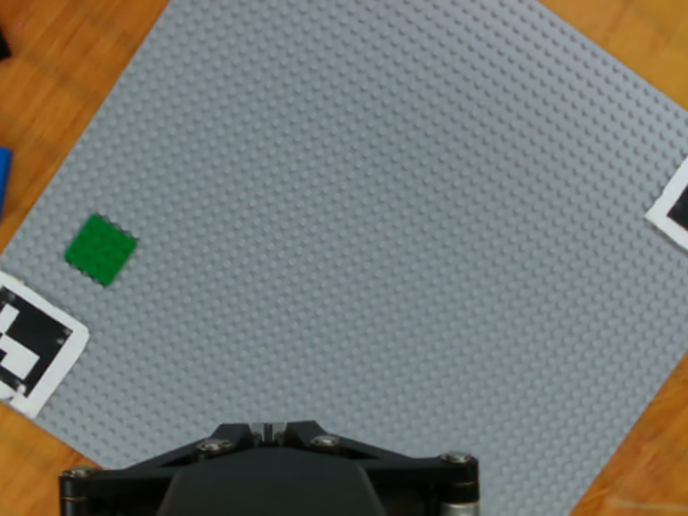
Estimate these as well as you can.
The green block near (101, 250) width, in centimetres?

About 3.2 centimetres

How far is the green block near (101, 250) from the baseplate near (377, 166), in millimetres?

About 175 millimetres

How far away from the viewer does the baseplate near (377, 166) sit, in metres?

About 0.393 metres

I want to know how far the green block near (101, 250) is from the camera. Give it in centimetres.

About 39.2 centimetres

